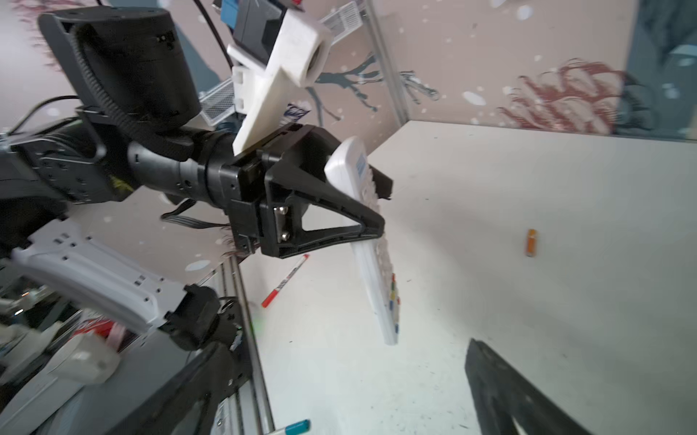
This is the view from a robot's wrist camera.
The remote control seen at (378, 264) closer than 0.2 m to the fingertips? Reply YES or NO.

YES.

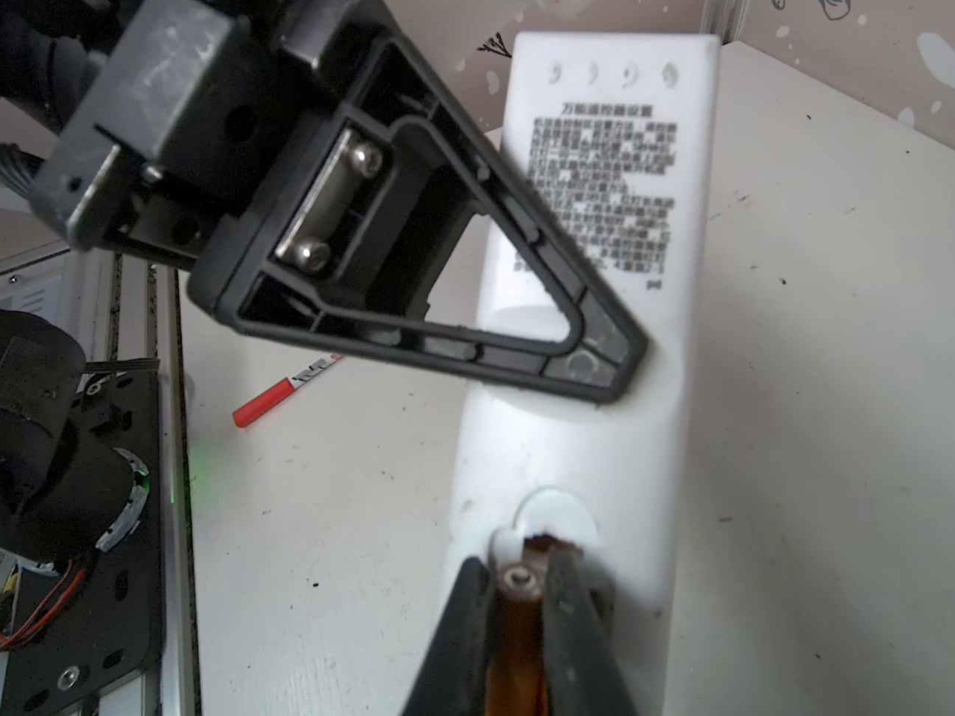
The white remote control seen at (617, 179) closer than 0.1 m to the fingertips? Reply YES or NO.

YES.

